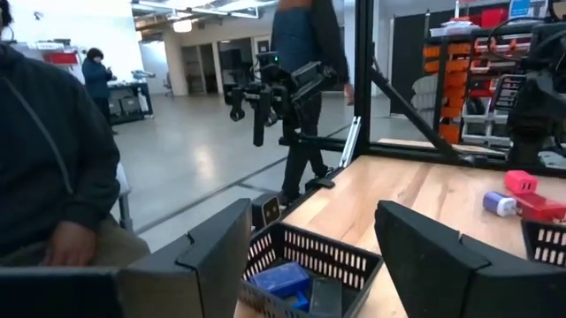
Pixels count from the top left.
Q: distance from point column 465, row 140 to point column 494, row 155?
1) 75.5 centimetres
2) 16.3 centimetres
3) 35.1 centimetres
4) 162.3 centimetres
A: 4) 162.3 centimetres
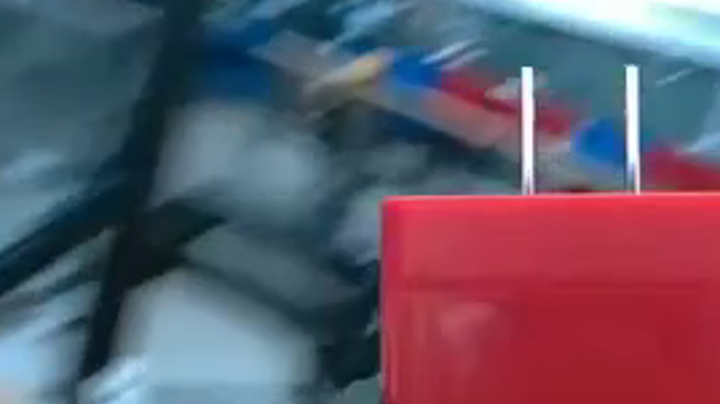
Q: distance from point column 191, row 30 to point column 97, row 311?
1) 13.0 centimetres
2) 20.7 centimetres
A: 2) 20.7 centimetres
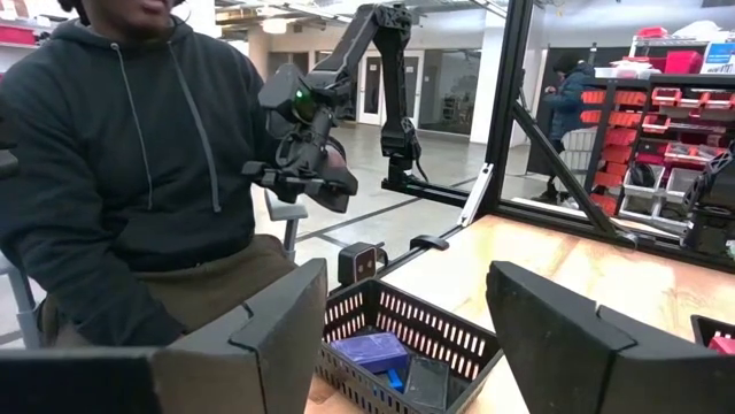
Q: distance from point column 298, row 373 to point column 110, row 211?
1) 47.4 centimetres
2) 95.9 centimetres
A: 1) 47.4 centimetres
